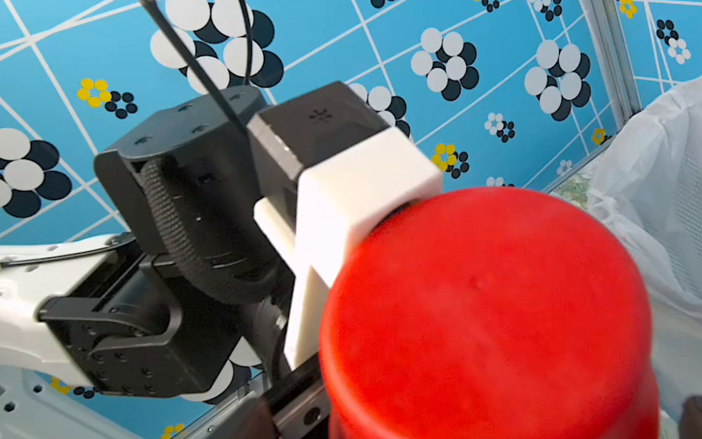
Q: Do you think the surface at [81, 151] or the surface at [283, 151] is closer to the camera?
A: The surface at [283, 151].
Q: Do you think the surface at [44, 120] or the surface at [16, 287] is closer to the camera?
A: The surface at [16, 287].
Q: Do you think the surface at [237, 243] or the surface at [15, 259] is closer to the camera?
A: The surface at [237, 243].
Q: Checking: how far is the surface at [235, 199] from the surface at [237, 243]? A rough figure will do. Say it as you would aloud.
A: Two centimetres.
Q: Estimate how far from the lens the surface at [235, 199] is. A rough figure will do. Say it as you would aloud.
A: Twenty-one centimetres.
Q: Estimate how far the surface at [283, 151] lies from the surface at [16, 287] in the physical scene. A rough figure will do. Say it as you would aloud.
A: Twenty-four centimetres.
